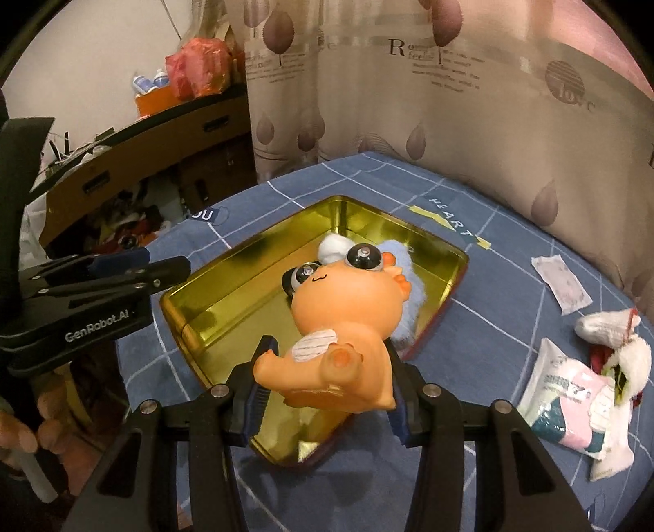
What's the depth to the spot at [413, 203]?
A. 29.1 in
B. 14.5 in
B
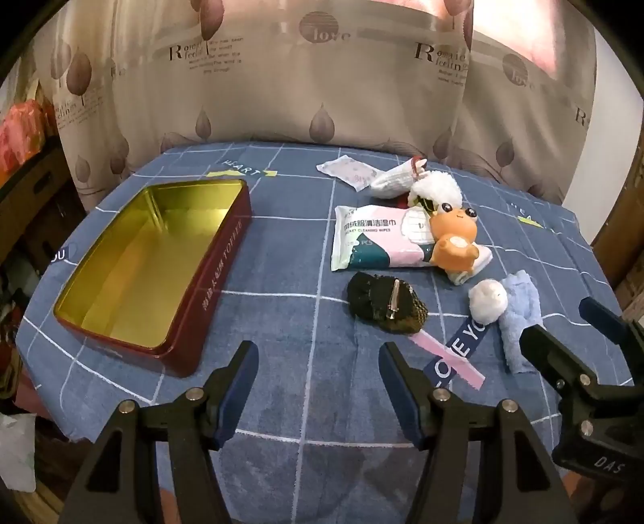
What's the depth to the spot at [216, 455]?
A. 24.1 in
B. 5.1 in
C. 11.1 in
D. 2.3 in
B
